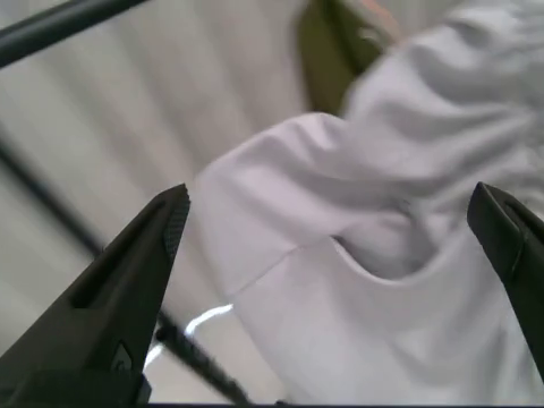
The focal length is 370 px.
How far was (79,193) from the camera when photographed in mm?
1056

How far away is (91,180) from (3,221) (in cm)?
22.6

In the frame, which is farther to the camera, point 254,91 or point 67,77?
point 254,91

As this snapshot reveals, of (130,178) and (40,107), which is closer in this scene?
(40,107)

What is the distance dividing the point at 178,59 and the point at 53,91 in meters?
0.31

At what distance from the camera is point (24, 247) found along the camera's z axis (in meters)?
1.03

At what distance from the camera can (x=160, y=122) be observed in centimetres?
106.1

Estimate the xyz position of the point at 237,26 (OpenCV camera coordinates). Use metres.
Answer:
(-0.095, -0.497, 1.034)

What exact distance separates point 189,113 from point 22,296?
0.71 m

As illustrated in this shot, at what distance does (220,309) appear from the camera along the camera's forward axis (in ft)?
4.88

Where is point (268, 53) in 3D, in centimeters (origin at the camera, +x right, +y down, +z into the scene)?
(-1.0, -45.0, 110.3)

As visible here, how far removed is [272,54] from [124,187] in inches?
23.30

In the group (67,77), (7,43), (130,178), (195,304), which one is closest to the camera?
(7,43)

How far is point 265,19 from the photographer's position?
105.4cm

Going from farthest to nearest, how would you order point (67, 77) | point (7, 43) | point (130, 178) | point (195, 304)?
point (195, 304) > point (130, 178) > point (67, 77) > point (7, 43)

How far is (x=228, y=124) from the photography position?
1.15 meters

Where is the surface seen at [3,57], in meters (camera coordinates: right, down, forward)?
(-0.328, -0.181, 0.471)

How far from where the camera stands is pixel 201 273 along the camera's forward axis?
1372 millimetres

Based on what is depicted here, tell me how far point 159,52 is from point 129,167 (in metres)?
0.33

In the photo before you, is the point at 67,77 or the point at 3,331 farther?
the point at 3,331

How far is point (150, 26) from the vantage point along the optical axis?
3.073ft

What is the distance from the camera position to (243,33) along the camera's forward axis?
104.8 cm

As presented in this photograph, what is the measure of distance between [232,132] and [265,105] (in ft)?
0.44
